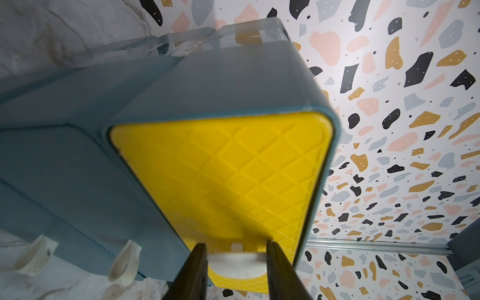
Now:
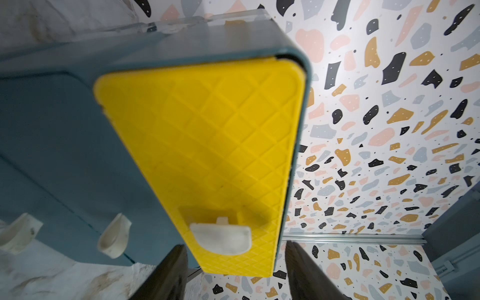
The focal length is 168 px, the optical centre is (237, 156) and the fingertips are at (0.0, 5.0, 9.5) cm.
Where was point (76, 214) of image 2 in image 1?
[89, 237]
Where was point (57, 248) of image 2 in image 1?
[72, 262]
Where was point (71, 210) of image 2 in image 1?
[84, 234]
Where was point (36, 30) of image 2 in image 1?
[53, 50]
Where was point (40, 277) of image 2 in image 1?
[57, 290]
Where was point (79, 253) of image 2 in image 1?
[93, 267]
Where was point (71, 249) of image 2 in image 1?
[85, 263]
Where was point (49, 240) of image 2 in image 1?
[65, 256]
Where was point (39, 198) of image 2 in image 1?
[52, 223]
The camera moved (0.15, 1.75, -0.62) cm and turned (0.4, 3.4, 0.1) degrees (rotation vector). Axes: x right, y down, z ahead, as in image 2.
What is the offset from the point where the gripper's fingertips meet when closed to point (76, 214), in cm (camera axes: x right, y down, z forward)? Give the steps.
Match in image 1: (89, 237)
Lens distortion: small
Without the rotation = (89, 237) rotated by (-0.4, -3.4, -0.1) degrees = (70, 243)
Shift in y = 243 - 214 = 29 px
Pixels from centre = 243 - 156 = 87 px
Depth = (focal length * move down - pixels from centre * move ahead) / shift = (168 * 1.75 - 87 * (-0.62)) / 29 = (294 - (-53.94)) / 29 = 347.94 / 29 = 12.0 cm
Right of the camera: about -11.4 cm
Down from the camera: about 3.9 cm
Offset = (right, down, depth) - fingertips = (-11.4, 3.9, 12.0) - (0.0, 5.0, 9.5) = (-11.4, -1.1, 2.5) cm
Would closing now pinch that exact spot? no
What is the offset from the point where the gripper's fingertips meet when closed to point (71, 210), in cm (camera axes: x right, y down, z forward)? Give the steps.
Match in image 1: (84, 234)
Lens distortion: small
Without the rotation = (84, 234) rotated by (-0.4, -3.4, -0.1) degrees = (64, 240)
Shift in y = 240 - 210 = 30 px
Pixels from centre = 240 - 156 = 84 px
Depth = (focal length * move down - pixels from centre * move ahead) / shift = (168 * 1.75 - 84 * (-0.62)) / 30 = (294 - (-52.08)) / 30 = 346.08 / 30 = 11.5 cm
Right of the camera: about -11.3 cm
Down from the camera: about 3.5 cm
Offset = (right, down, depth) - fingertips = (-11.3, 3.5, 11.5) - (0.0, 5.0, 9.5) = (-11.3, -1.5, 2.0) cm
Would closing now pinch that exact spot? no
